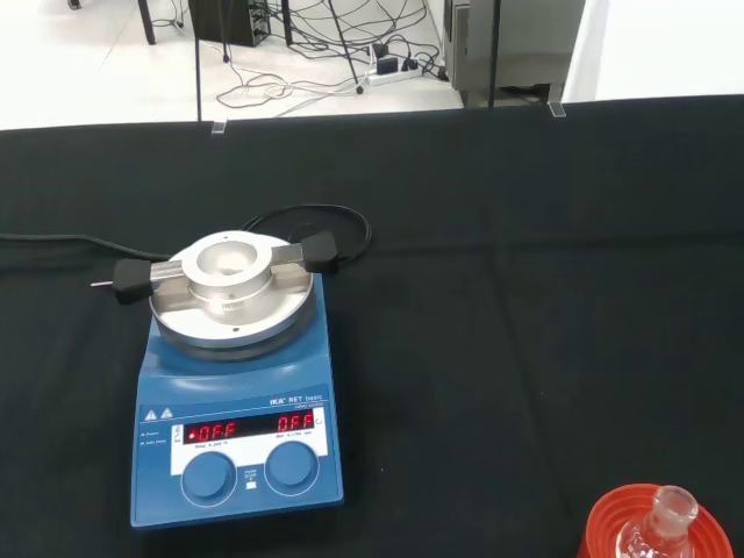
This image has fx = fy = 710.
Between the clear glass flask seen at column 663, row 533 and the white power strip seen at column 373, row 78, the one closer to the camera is the clear glass flask.
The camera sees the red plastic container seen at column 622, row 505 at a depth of five hundred three millimetres.
